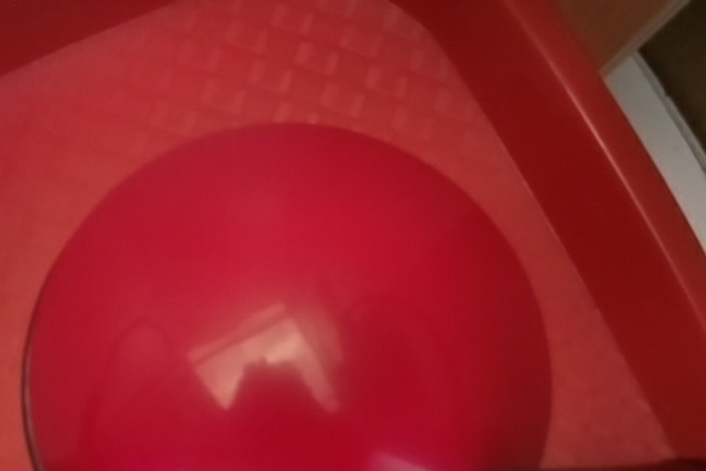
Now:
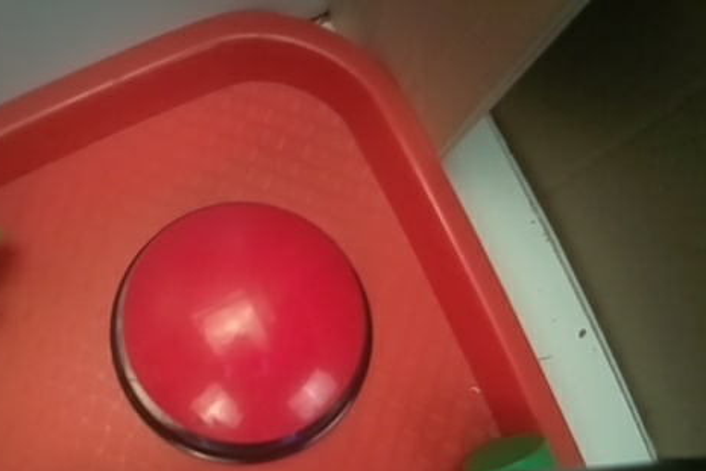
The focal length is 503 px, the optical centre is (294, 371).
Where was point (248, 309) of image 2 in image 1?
[313, 340]
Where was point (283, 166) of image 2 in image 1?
[335, 100]
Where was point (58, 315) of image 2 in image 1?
out of view
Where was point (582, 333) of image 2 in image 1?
out of view
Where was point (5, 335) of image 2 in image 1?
out of view
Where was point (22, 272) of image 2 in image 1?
out of view
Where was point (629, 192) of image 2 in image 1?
out of view
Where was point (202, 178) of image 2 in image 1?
[200, 119]
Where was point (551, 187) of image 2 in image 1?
out of view
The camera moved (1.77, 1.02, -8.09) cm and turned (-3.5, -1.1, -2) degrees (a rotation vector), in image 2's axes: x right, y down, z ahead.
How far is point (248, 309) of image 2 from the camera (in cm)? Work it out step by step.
In image 1: (313, 340)
Lens distortion: small
Corrected for the turn = (313, 340) rotated by (3.5, 1.1, 2) degrees = (324, 310)
Parallax in x = 324 − 248 = 76 px
Pixels from centre = 324 − 294 = 30 px
Depth = (focal length × move right − pixels from centre × move ahead) ÷ parallax = (503 × 1.77 − 30 × (-8.09)) ÷ 76 = (890.31 − (-242.7)) ÷ 76 = 1133.01 ÷ 76 = 14.9 cm
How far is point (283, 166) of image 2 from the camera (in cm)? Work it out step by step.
In image 1: (335, 100)
Lens distortion: small
Corrected for the turn = (335, 100) rotated by (3.5, 1.1, 2) degrees = (357, 60)
Parallax in y = 60 − 166 = -106 px
Pixels from centre = 60 − 371 = -311 px
Depth = (focal length × move down − pixels from centre × move ahead) ÷ parallax = (503 × 1.02 − (-311) × (-8.09)) ÷ (-106) = (513.06 − 2515.99) ÷ (-106) = -2002.93 ÷ (-106) = 18.9 cm
